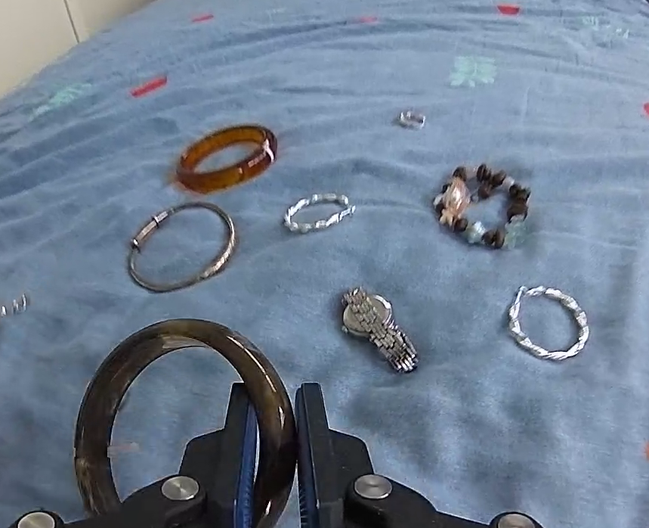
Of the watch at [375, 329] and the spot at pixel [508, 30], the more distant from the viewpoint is the spot at pixel [508, 30].
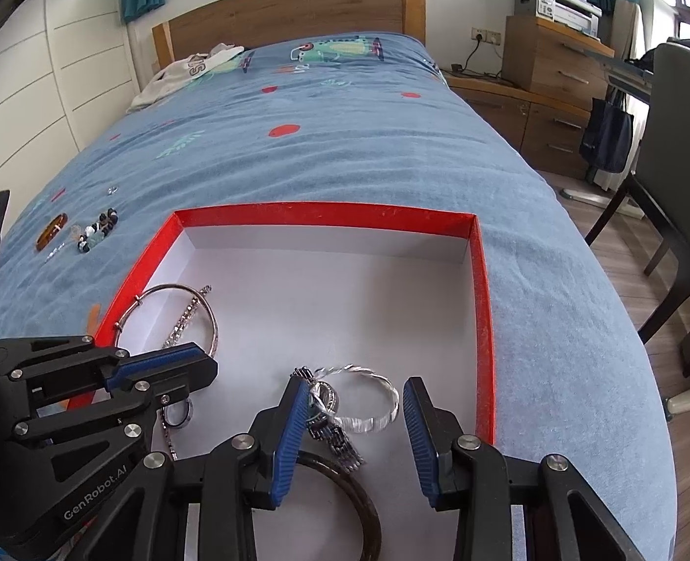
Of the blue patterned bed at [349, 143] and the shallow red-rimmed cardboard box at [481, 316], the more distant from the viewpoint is the blue patterned bed.
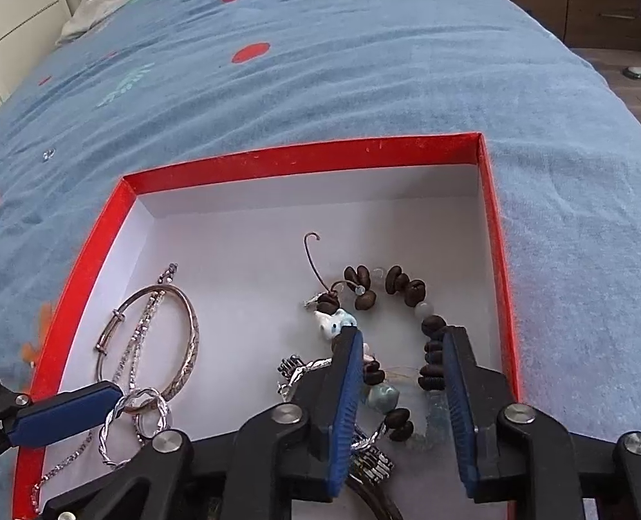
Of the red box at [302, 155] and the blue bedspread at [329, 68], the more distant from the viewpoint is the blue bedspread.
